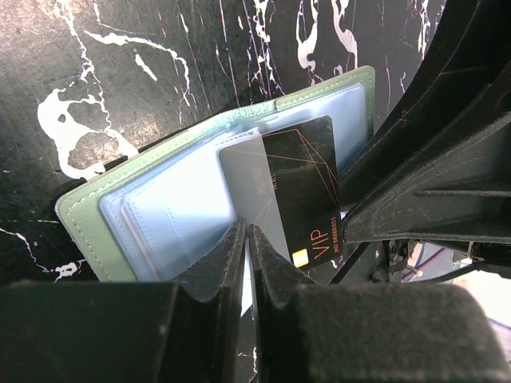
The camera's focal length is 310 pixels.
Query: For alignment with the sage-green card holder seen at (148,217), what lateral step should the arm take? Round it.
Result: left by 4 centimetres
